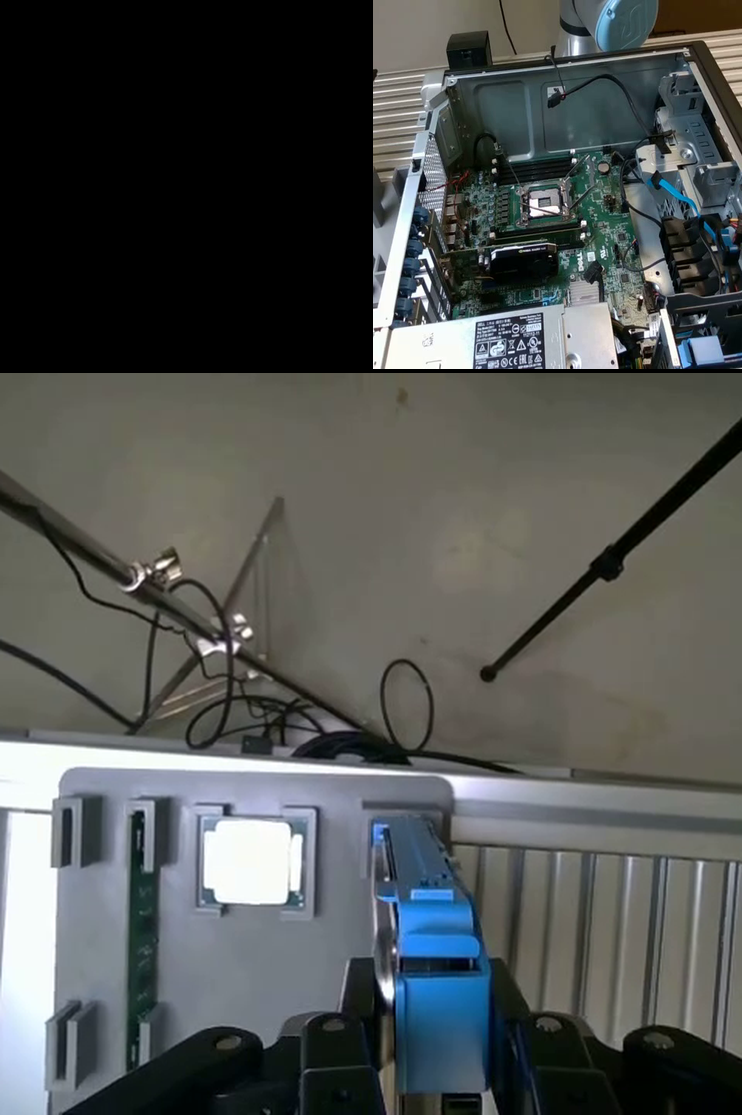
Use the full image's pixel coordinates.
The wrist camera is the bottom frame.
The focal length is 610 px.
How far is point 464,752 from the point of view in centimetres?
118.0

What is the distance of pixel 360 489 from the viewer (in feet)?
3.888

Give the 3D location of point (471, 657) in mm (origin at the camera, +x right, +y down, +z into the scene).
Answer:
(195, -167, 1184)

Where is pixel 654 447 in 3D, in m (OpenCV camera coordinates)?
(0.567, -0.592, 1.200)

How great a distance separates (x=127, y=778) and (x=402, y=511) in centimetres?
100.3

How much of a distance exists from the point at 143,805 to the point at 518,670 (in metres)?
0.989

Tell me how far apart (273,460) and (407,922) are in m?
1.231

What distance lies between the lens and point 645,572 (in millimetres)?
1195

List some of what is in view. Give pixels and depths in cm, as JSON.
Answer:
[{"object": "grey holder tray", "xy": [328, 836], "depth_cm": 32.0}, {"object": "processor chip", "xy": [254, 861], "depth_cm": 30.8}, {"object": "disk", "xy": [422, 900], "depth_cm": 12.7}]

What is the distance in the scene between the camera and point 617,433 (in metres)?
1.200

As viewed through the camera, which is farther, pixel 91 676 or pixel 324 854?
pixel 91 676

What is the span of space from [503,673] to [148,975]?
983mm

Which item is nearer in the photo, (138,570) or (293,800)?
(293,800)

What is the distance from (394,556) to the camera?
3.883 feet

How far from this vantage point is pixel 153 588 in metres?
0.527

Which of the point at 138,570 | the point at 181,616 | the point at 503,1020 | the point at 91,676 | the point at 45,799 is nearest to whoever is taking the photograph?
the point at 503,1020

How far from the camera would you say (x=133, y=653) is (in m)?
1.168

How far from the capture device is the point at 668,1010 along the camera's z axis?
328 mm
